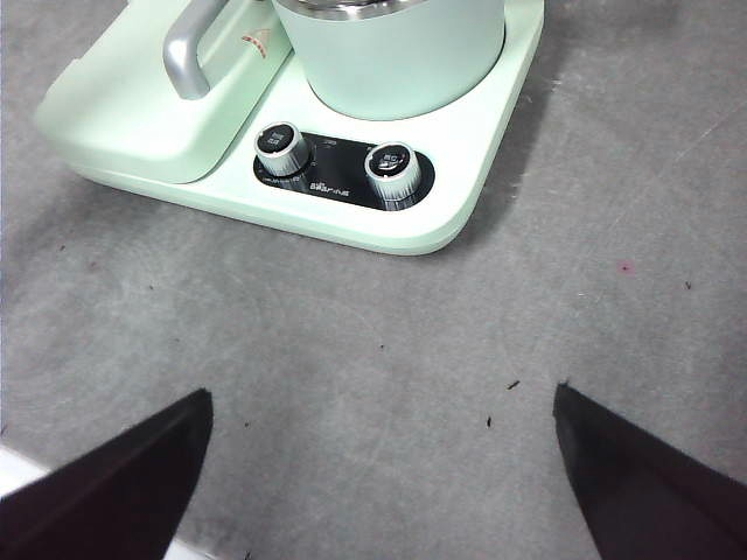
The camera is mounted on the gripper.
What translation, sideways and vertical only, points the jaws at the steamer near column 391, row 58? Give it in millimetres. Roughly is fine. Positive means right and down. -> [5, -81]
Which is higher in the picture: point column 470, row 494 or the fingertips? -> the fingertips
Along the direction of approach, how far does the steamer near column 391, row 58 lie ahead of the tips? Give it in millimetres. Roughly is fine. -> 252
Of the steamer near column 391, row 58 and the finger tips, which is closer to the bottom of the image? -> the finger tips
